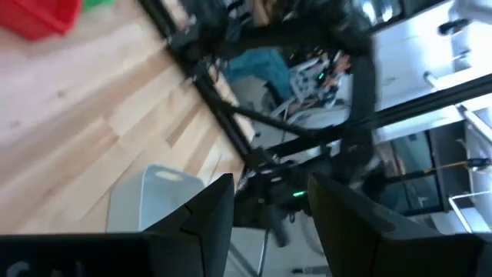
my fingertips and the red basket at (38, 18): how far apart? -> 37.8 centimeters
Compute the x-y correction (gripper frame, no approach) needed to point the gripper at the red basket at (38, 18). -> left by 27.3 centimeters, then up by 9.4 centimeters
